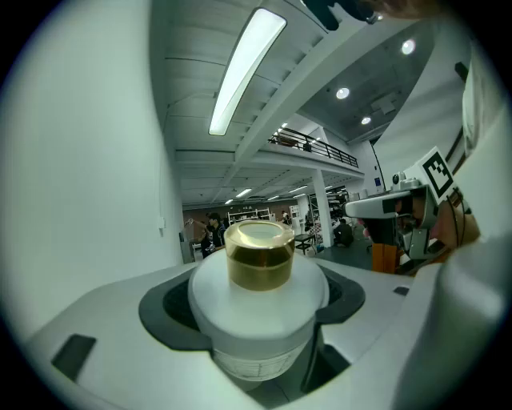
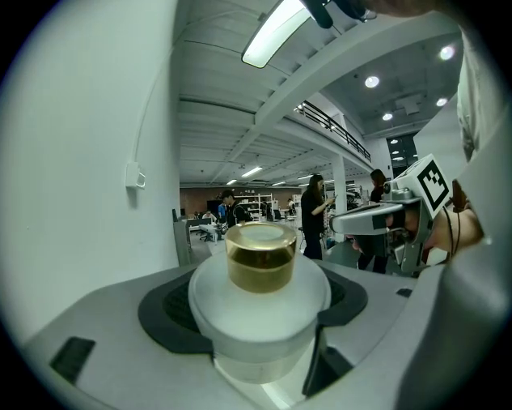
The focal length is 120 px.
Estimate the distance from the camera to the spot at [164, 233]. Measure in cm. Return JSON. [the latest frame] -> {"estimate_cm": 77}
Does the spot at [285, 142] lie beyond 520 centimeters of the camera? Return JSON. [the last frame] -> {"estimate": false}
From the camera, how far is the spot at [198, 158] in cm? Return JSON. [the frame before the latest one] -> {"estimate_cm": 189}
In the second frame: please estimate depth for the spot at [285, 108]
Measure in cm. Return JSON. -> {"estimate_cm": 124}
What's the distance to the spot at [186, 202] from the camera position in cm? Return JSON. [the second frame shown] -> {"estimate_cm": 510}
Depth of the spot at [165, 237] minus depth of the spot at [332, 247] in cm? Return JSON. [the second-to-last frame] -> {"estimate_cm": -172}
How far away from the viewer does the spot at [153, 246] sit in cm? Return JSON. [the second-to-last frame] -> {"estimate_cm": 68}
